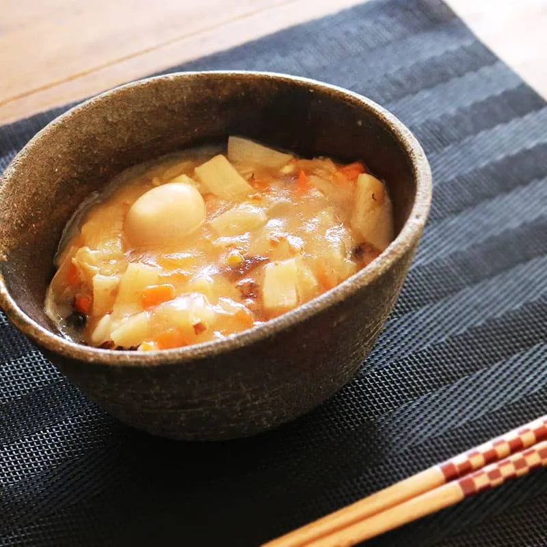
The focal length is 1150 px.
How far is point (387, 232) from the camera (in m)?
0.366
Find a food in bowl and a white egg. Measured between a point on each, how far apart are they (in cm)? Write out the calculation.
Food in bowl: pixel (212, 246), depth: about 36.9 cm
White egg: pixel (164, 215), depth: about 37.1 cm
Difference across the image: about 1.9 cm
Depth difference = 37.1 - 36.9 = 0.2 cm
Total distance = sqrt(difference across the image^2 + depth difference^2) = sqrt(1.9^2 + 0.2^2) = 1.9 cm
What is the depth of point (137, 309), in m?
0.350
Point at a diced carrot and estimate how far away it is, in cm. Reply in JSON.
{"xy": [170, 339], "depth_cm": 33.8}
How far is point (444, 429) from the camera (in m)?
0.363
